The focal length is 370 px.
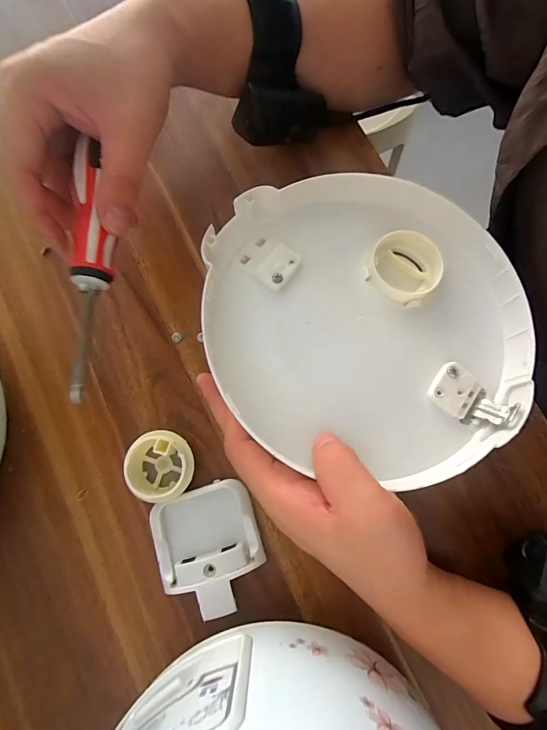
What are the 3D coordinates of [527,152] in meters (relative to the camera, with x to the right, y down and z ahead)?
(0.145, -0.122, 0.210)

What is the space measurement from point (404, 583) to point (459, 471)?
67mm

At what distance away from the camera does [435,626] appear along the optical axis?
18.9cm

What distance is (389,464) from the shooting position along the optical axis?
0.23 meters

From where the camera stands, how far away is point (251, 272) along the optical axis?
25.0 centimetres

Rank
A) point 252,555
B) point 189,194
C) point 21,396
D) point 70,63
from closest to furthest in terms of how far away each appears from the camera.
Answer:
point 70,63 < point 252,555 < point 21,396 < point 189,194

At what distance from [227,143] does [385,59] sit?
13.9 cm

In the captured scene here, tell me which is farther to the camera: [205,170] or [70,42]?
[205,170]

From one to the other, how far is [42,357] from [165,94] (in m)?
0.21

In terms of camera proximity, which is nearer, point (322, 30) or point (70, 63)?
point (70, 63)

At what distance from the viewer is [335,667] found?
7.28 inches

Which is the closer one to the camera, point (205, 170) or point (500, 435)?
point (500, 435)

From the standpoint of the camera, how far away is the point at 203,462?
268 millimetres

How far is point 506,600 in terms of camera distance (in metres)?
0.22

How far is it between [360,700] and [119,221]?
0.895 ft

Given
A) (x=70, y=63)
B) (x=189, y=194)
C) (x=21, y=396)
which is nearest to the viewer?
(x=70, y=63)

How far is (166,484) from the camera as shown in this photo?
0.869 ft

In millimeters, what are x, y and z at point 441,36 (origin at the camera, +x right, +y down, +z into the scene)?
(114, -223, 250)

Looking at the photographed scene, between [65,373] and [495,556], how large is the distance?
1.119ft

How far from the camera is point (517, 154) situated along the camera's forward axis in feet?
0.70

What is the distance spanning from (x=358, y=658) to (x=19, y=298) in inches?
13.55

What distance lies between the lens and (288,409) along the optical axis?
23.0 centimetres

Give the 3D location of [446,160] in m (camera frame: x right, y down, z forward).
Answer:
(0.344, -0.405, 0.728)
